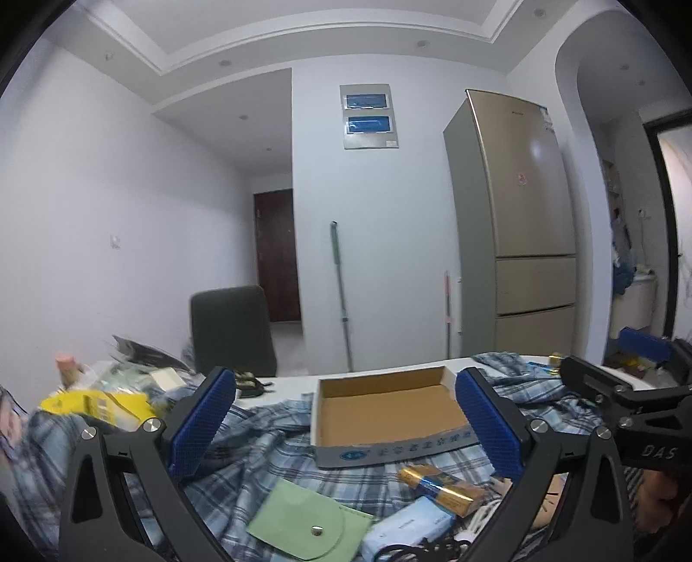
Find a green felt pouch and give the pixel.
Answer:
[303,518]

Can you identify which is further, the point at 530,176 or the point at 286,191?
the point at 286,191

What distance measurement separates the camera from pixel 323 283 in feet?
4.990

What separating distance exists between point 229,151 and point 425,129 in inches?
98.99

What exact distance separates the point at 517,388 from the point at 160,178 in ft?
8.476

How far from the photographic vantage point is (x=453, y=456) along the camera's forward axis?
0.889ft

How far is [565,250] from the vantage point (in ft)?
3.100

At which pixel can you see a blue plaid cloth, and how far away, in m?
(267, 450), 0.281 m

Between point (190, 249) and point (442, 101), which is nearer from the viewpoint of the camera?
point (442, 101)

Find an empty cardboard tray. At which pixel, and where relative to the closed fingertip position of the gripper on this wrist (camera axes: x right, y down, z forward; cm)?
(385, 411), offset (6.4, 16.0, 26.8)

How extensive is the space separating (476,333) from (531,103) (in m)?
1.298

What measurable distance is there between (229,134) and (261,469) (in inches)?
119.42

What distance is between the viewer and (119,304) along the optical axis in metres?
1.323

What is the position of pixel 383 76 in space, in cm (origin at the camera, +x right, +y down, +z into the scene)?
(25.6, -144.5, 133.7)

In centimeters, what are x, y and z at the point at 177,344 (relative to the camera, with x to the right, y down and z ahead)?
(-149.4, 46.8, 199.0)

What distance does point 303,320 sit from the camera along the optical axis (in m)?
1.547

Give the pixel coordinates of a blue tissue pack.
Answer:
(406, 527)

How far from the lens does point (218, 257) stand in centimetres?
290.9

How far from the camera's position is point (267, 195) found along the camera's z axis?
4014 mm

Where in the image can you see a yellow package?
[100, 406]

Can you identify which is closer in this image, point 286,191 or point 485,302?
point 485,302

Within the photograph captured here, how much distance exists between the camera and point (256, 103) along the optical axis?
1.813 m
